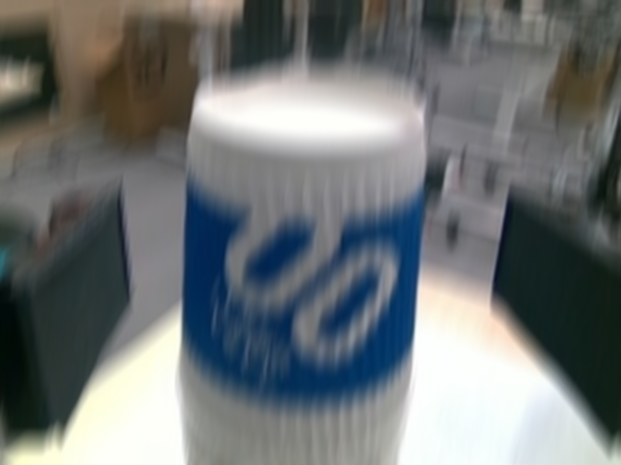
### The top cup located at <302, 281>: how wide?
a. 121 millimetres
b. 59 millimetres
b. 59 millimetres

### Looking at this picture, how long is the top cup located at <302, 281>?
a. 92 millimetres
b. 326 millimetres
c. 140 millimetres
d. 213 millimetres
a. 92 millimetres

